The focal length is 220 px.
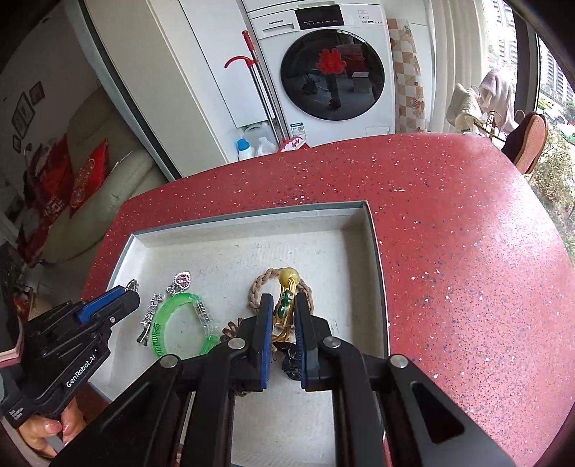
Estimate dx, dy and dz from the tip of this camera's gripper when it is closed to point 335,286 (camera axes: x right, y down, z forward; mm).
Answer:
(43, -3, 45)

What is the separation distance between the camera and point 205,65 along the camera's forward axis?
73.5cm

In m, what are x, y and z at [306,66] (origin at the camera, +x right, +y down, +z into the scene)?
(0.114, -0.806, 0.748)

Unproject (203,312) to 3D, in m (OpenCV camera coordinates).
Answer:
(-0.066, 0.057, 0.175)

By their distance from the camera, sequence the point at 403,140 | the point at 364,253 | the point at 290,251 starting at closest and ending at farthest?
the point at 364,253
the point at 290,251
the point at 403,140

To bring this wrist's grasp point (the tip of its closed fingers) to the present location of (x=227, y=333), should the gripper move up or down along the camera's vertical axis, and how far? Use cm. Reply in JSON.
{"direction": "down", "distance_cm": 3.0}

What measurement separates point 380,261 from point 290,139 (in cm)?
99.3

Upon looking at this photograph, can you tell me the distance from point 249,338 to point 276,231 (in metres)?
0.15

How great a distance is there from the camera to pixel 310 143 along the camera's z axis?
1.10m

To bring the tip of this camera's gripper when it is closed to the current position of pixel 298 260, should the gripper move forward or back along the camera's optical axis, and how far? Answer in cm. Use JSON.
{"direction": "forward", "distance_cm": 6.9}

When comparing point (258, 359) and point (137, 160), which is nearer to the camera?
point (258, 359)

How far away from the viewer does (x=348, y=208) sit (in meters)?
0.18

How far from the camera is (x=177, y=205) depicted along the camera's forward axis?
0.32 m

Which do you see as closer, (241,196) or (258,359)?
(258,359)

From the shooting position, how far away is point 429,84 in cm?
75.9

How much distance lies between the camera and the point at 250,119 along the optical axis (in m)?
1.04

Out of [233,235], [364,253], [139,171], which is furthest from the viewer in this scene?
[139,171]

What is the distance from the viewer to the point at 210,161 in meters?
0.91

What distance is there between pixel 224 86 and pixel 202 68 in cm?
17.5

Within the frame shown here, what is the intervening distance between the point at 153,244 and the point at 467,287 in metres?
0.36

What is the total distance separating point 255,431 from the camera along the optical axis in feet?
0.40

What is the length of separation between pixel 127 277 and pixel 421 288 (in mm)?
328

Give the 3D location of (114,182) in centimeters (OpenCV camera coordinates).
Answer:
(-69.0, -26.0, 69.2)

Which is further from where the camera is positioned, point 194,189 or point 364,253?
point 194,189

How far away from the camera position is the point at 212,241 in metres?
0.24

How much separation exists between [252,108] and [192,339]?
3.713 feet

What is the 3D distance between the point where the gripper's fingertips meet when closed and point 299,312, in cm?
3.2
